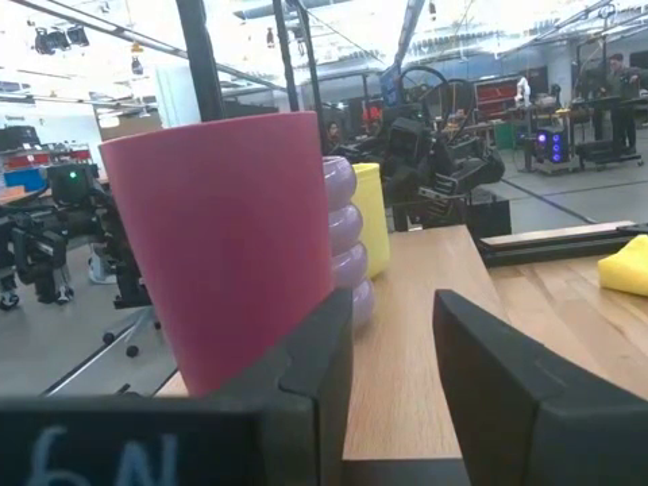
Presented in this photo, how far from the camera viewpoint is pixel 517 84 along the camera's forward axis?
551.5 cm

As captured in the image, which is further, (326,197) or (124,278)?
(124,278)

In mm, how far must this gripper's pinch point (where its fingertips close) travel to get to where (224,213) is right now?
70

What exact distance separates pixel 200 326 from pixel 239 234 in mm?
38

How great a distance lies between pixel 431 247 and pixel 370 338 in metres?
0.185

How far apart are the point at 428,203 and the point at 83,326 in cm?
368.6

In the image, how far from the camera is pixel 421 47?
208.31 inches

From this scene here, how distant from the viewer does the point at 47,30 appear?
499.6cm

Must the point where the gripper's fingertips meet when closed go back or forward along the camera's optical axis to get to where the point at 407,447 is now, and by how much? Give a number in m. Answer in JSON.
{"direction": "forward", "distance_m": 0.057}

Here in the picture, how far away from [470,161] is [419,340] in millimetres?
658

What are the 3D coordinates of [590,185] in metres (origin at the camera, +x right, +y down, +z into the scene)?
(2.908, -0.625, 4.713)

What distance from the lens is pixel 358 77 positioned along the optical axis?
5056 mm

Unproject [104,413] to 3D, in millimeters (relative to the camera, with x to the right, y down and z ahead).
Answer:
(-18, 14, 38)

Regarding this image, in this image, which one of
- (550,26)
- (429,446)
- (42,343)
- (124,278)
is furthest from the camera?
(550,26)

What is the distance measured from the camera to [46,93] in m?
5.108

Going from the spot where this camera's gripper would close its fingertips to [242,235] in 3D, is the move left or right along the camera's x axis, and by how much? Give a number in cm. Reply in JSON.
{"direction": "left", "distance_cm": 4.3}

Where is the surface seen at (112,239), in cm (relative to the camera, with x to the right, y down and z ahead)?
(-40.0, -0.6, 86.6)

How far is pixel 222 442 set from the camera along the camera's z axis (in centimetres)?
3.8

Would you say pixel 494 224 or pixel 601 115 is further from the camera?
pixel 601 115

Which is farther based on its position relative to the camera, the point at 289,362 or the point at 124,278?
the point at 124,278

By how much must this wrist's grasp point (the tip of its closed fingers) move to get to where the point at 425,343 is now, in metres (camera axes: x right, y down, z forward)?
(0.040, 0.036, 0.134)

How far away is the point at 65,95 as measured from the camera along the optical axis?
5.192m

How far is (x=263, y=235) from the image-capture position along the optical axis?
156mm

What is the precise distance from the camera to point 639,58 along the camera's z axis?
5196mm

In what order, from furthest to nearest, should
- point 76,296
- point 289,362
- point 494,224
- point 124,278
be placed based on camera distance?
point 76,296, point 494,224, point 124,278, point 289,362

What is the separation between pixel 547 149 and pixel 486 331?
6369 millimetres

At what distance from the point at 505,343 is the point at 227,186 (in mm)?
103
